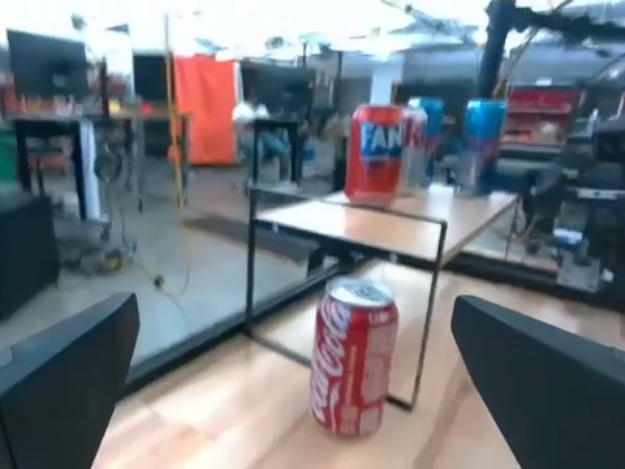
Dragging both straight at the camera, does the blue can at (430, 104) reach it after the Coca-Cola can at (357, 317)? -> Yes
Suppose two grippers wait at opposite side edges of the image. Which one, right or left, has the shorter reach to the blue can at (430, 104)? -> Right
